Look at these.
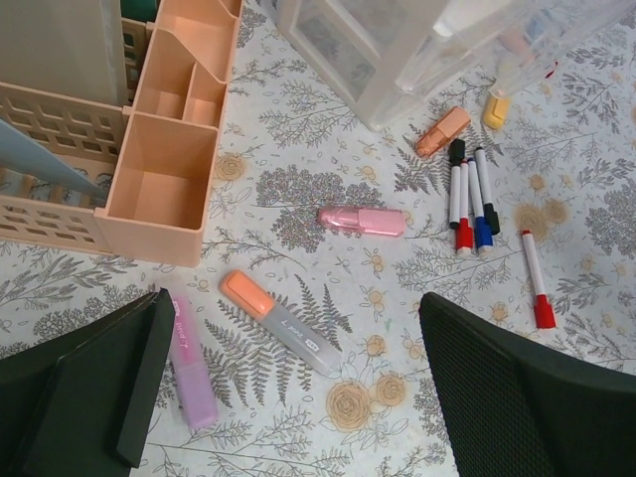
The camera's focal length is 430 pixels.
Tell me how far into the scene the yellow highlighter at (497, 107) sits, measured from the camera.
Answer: 0.506 m
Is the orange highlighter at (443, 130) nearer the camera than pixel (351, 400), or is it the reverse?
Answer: Pixel (351, 400)
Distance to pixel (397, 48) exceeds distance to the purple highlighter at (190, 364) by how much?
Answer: 0.054 m
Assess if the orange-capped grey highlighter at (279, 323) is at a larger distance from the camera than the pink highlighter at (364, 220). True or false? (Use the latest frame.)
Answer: False
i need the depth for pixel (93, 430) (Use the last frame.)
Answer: 0.090 m
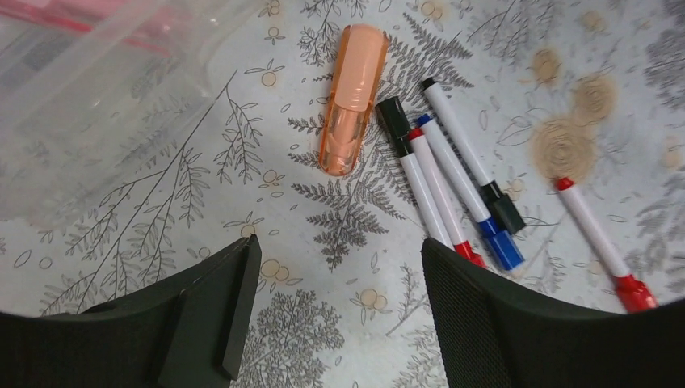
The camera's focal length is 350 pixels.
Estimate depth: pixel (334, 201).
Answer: 0.203 m
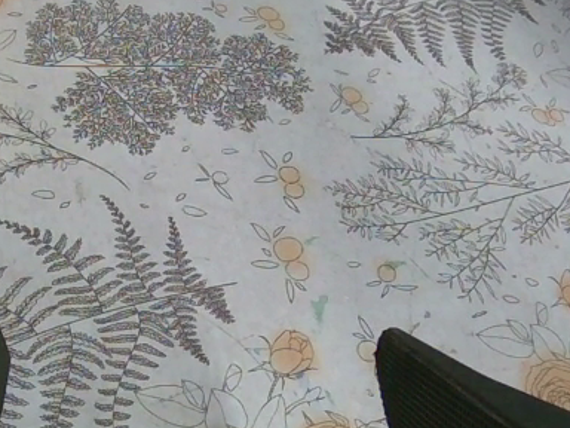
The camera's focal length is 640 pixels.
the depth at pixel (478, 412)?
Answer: 0.097 m
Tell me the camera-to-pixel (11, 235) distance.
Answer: 0.227 m
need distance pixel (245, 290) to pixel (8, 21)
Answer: 0.161 m
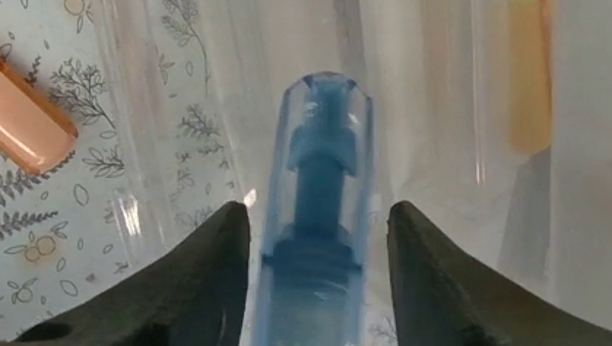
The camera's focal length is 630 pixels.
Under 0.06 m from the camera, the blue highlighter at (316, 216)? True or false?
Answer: False
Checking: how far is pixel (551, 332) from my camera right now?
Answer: 0.073 m
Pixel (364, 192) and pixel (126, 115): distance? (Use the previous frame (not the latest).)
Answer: 0.109 m
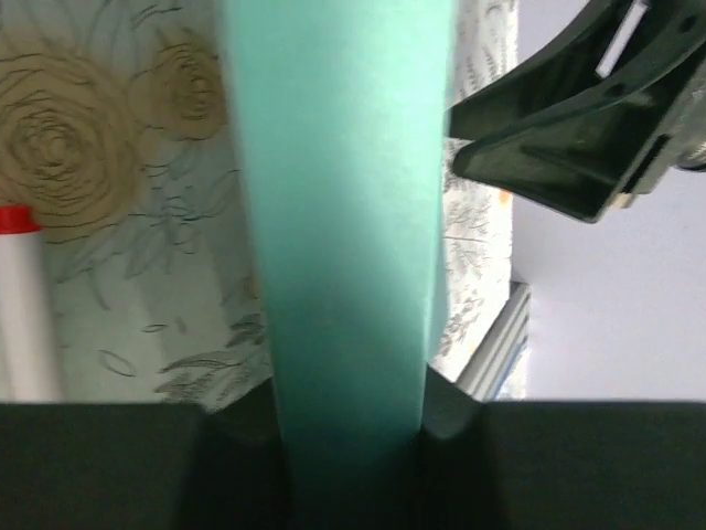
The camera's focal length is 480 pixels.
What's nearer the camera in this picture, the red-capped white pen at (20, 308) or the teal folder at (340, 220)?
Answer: The teal folder
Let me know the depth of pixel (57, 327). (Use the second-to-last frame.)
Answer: 0.079 m
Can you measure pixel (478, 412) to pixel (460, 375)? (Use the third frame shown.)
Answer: 0.015 m
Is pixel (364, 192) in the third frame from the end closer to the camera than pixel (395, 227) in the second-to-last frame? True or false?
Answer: False
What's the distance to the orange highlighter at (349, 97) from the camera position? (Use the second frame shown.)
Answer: 0.191 m
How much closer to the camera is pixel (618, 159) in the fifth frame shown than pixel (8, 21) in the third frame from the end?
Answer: 0.054 m
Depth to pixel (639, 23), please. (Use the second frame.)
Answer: 0.228 m
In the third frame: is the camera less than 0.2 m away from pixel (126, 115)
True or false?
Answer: False
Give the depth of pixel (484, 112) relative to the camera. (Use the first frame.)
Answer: 0.519 m
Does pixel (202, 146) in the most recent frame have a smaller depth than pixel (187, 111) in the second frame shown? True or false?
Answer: True
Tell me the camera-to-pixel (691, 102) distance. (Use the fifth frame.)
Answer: 0.197 m
